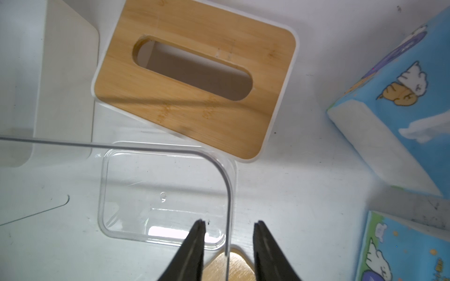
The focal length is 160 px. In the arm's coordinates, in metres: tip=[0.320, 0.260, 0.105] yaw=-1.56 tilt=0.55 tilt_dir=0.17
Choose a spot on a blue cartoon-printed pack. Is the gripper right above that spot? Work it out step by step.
Blue cartoon-printed pack: at (391, 114)
Spot straight below the gripper: (234, 191)
Gap right in the image ≈ 0.126 m
Gap up in the image ≈ 0.073 m
Image right, in the arm's axes = (cos(yaw), sin(yaw)) = (cos(-1.56), sin(-1.56)) = (0.011, -1.000)
Image up, in the arm's axes = (-sin(yaw), cos(yaw)) = (1.000, 0.011)
Move = gap right × image right + gap up × image up = 0.126 × (0.011, -1.000) + 0.073 × (1.000, 0.011) = (0.074, -0.125) m
Goal = tip + move = (0.320, 0.260) + (0.074, -0.125) = (0.394, 0.135) m
Length of the move = √(0.074² + (-0.125)²) = 0.145 m
Lined up (within 0.02 m)? 0.145 ≥ 0.02, so no
